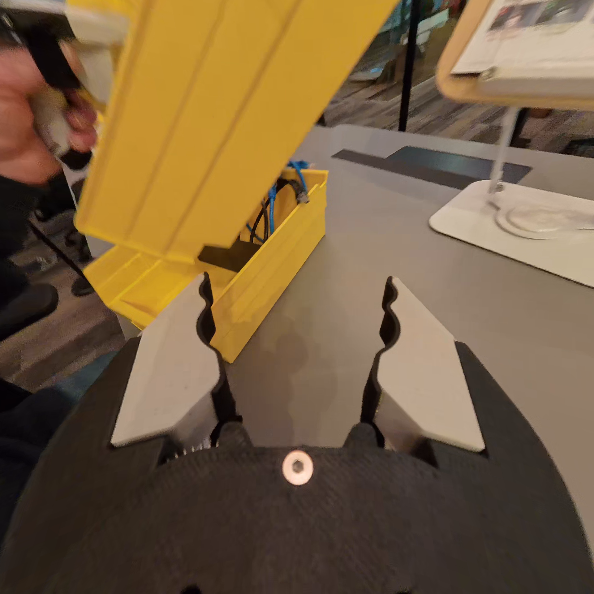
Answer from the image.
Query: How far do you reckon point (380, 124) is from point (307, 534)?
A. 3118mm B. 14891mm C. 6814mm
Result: A. 3118mm
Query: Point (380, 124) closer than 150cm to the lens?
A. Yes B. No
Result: B. No
